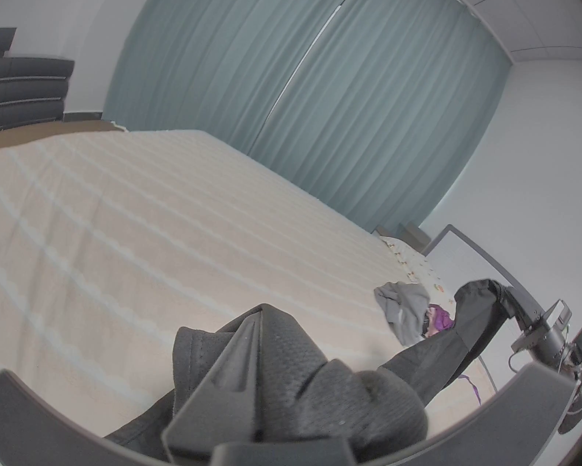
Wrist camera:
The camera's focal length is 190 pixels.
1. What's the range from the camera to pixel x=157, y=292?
The camera is 0.214 m from pixel x=157, y=292.
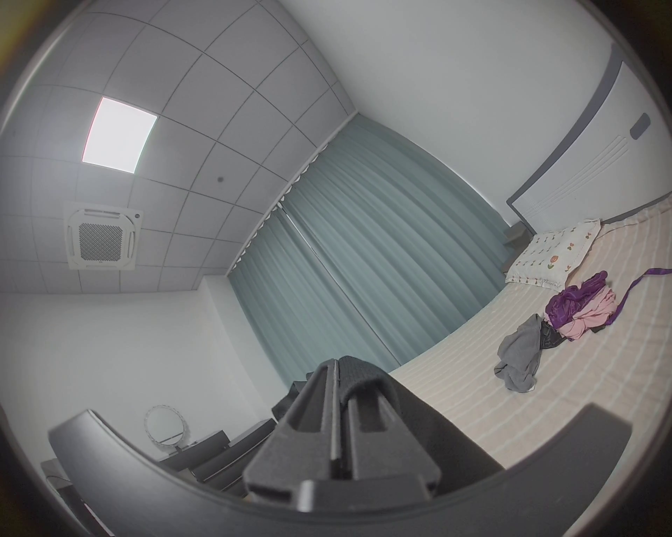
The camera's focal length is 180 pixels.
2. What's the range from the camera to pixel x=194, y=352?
The camera is 2.008 m from pixel x=194, y=352.
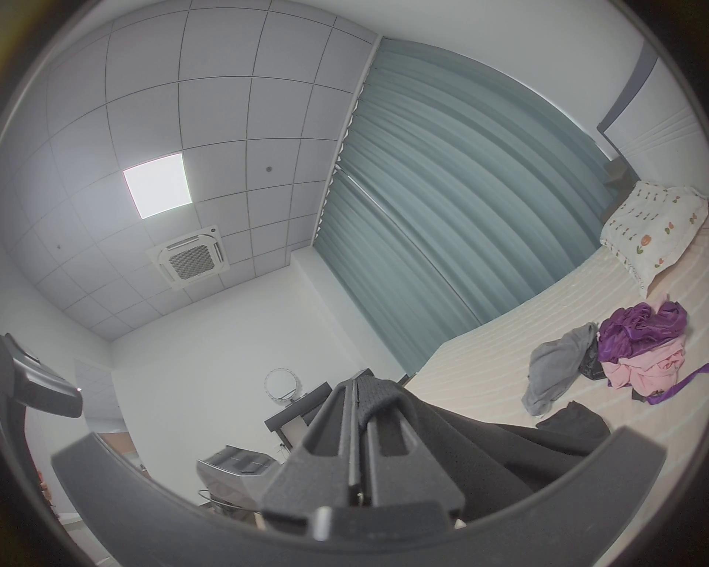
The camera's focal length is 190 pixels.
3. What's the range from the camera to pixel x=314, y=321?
The camera is 3.208 m from pixel x=314, y=321.
